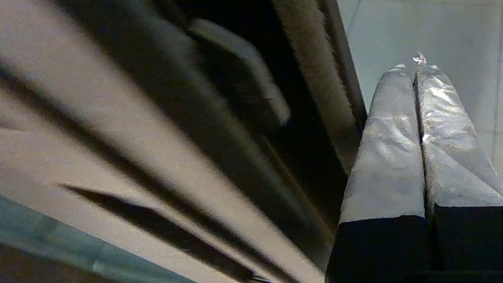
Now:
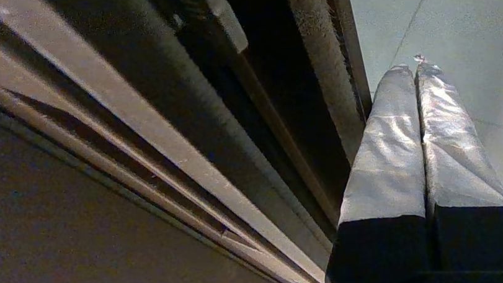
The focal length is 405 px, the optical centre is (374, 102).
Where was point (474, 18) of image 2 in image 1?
[405, 27]
